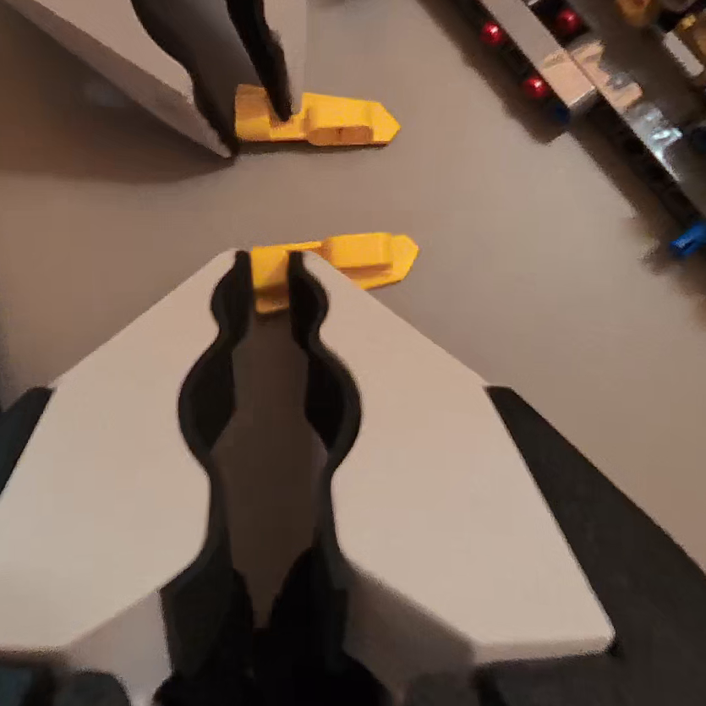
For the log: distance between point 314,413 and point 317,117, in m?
0.08
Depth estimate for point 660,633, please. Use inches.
3
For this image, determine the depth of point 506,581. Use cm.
7
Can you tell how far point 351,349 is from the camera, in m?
0.10
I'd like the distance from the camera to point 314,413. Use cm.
11
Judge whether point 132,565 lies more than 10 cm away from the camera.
no
